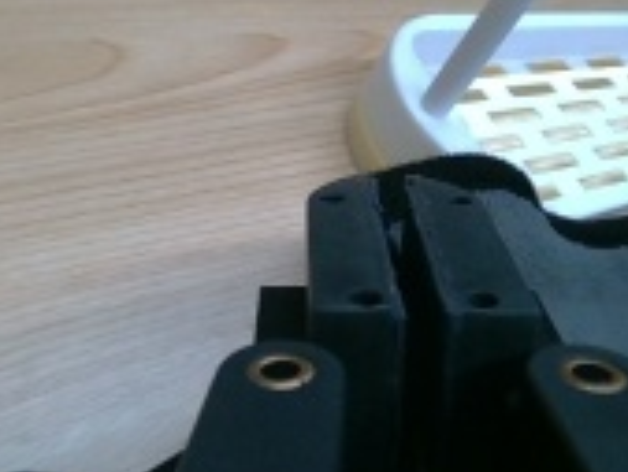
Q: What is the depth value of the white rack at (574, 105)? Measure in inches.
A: 9.7in
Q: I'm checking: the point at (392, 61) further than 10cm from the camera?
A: yes
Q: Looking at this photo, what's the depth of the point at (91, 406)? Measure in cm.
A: 14.2cm
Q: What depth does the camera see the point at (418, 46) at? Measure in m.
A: 0.211m
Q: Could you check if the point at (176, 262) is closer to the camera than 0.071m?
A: no
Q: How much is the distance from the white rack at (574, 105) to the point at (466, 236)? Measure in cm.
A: 16.9cm
